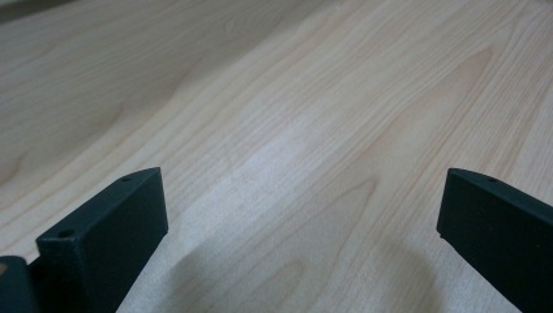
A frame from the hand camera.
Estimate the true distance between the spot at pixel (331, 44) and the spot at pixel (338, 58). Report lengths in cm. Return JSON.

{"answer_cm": 2}

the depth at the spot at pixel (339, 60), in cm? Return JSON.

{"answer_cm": 23}

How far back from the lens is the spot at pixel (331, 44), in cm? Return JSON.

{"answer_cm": 24}

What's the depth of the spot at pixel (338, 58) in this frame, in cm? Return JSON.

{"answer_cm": 23}

